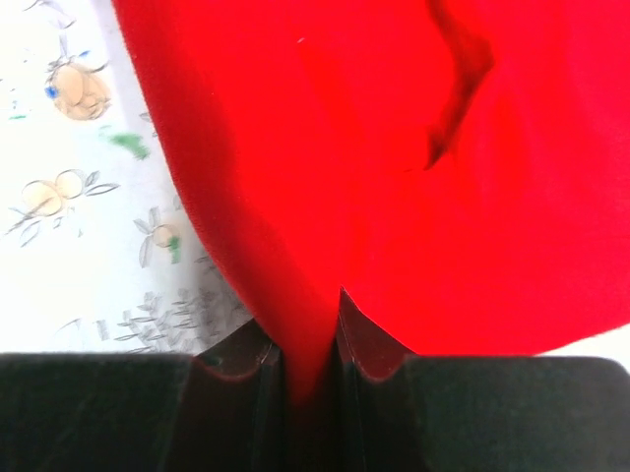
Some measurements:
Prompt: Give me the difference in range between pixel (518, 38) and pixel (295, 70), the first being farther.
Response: 32 millimeters.

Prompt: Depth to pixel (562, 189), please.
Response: 197 millimeters.

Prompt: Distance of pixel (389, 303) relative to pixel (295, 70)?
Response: 106 millimeters.

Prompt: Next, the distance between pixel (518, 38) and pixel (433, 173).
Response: 73 millimeters.

